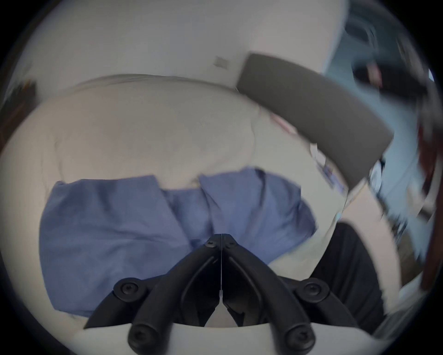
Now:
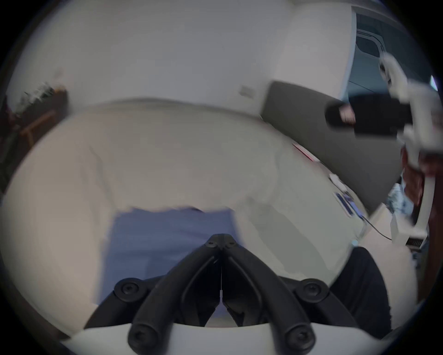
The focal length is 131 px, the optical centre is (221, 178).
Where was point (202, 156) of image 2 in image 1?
[165, 120]
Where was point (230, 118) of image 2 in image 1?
[202, 88]
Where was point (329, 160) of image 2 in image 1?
[308, 132]
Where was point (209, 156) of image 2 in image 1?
[174, 120]
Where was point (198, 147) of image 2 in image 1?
[162, 112]
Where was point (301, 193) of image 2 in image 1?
[279, 160]
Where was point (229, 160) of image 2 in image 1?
[196, 124]
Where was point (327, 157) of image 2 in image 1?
[306, 130]
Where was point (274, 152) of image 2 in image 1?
[249, 119]
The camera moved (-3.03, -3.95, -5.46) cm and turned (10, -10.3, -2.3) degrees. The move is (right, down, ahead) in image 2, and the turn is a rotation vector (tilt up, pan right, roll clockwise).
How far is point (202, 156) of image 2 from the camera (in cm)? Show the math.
In image 1: (165, 120)
Lens distortion: too large to triangulate
Estimated depth ≈ 47.7 cm
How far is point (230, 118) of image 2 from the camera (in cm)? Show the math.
In image 1: (202, 88)
Lens distortion: too large to triangulate
Estimated depth ≈ 110.9 cm
